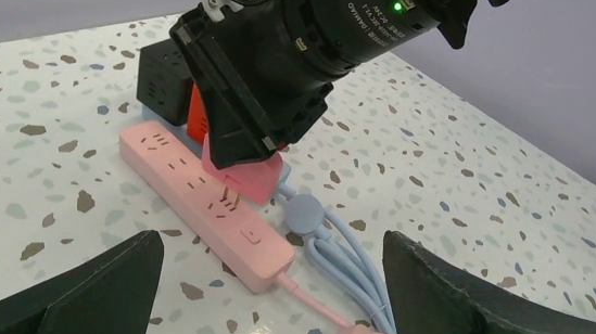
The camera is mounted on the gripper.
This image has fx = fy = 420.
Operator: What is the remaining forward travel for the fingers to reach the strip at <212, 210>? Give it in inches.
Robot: Something like 5.3 in.
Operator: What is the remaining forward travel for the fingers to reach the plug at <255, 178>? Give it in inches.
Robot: Something like 5.3 in.
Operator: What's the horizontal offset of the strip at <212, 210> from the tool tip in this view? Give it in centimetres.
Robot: I'd say 6.1 cm to the left.
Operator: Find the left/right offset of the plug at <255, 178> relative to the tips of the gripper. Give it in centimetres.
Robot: My estimate is 2.1 cm to the left.
